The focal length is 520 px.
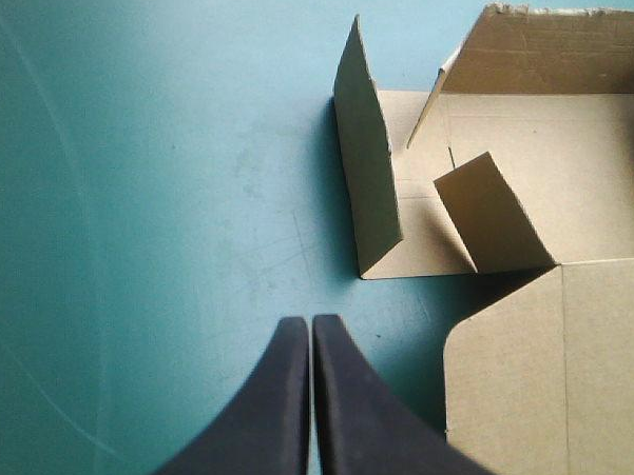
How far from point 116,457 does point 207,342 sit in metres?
0.091

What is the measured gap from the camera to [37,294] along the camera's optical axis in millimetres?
366

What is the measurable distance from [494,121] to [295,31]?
203 mm

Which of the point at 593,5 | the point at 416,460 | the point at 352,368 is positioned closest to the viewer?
the point at 416,460

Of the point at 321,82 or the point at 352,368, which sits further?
the point at 321,82

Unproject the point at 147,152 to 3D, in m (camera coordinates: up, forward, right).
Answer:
(0.069, 0.418, -0.138)

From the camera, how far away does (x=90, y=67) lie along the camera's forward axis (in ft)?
1.413

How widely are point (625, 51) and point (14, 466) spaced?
55.0 centimetres

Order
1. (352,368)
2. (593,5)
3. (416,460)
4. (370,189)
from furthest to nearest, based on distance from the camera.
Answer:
1. (593,5)
2. (370,189)
3. (352,368)
4. (416,460)

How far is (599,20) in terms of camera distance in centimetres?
39.8

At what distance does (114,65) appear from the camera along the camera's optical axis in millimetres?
436

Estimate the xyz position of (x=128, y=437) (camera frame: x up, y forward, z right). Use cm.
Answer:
(-13.3, 35.1, -12.5)

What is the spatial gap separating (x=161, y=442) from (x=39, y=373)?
0.094 metres

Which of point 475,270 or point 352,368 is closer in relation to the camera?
point 352,368

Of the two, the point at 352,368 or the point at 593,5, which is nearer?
the point at 352,368

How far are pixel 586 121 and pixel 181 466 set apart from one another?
0.534 metres

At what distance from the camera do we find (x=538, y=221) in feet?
1.504

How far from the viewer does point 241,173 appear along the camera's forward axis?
43.1 centimetres

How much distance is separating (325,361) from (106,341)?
0.315 metres

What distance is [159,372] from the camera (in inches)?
14.51

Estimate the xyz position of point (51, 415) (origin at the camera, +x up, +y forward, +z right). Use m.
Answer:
(-0.116, 0.345, -0.174)

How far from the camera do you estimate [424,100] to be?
485 mm

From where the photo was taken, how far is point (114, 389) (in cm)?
35.9
